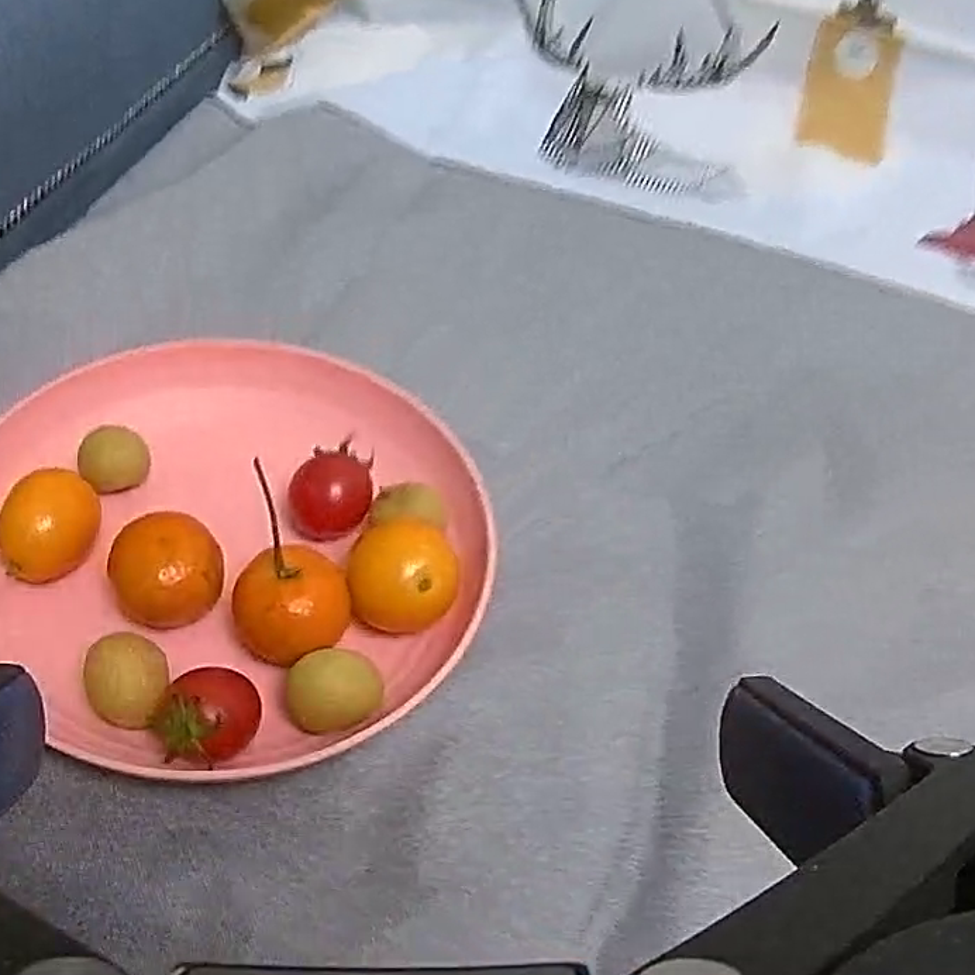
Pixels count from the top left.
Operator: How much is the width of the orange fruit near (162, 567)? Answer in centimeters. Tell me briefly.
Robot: roughly 4 centimeters
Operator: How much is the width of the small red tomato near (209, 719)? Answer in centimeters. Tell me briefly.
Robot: Around 3 centimeters, I'd say.
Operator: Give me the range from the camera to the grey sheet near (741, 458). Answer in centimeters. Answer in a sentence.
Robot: That's 44 centimeters.
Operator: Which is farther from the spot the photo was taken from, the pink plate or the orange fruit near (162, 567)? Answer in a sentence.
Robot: It's the pink plate.
